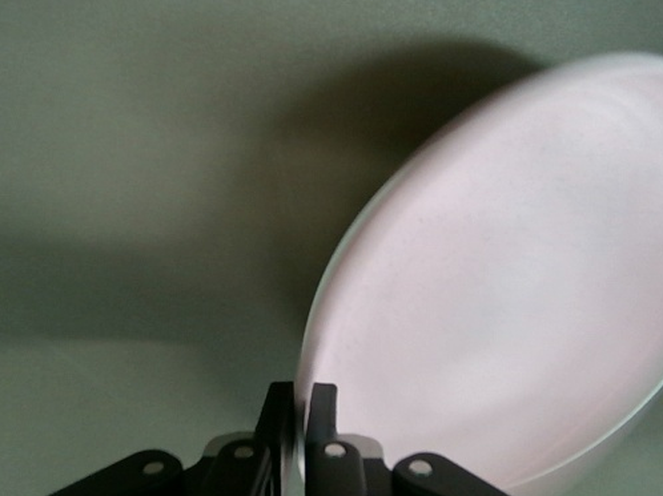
What depth would a depth sensor at the camera report for the pink plate at (531, 289) (meters)? Don't guess: give "NOT_FOUND" if it isn't shown.
Looks like 0.179 m.
